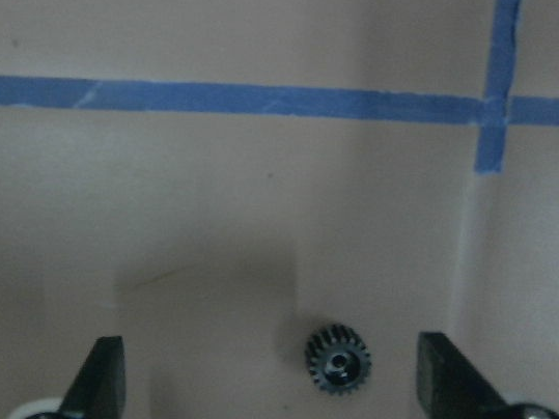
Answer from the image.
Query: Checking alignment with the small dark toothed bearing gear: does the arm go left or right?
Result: Right.
